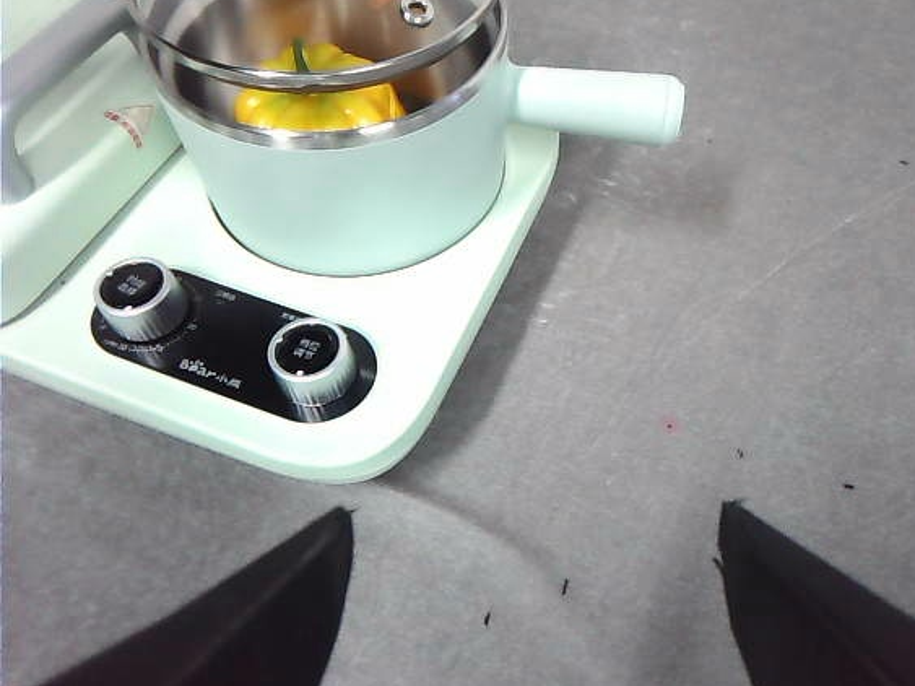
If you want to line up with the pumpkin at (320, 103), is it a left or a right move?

Left.

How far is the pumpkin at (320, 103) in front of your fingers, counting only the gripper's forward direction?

Around 248 mm.

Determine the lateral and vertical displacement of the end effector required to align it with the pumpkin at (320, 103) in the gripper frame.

96 mm to the left, 57 mm up.

